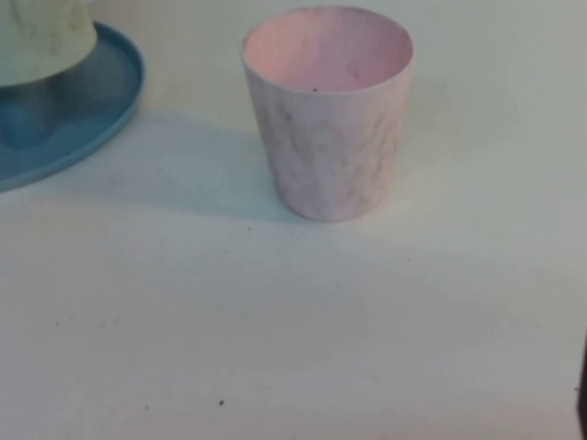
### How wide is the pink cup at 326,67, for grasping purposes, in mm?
69 mm.

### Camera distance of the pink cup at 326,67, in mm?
369 mm.

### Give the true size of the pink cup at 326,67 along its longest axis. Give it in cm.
11.0 cm.

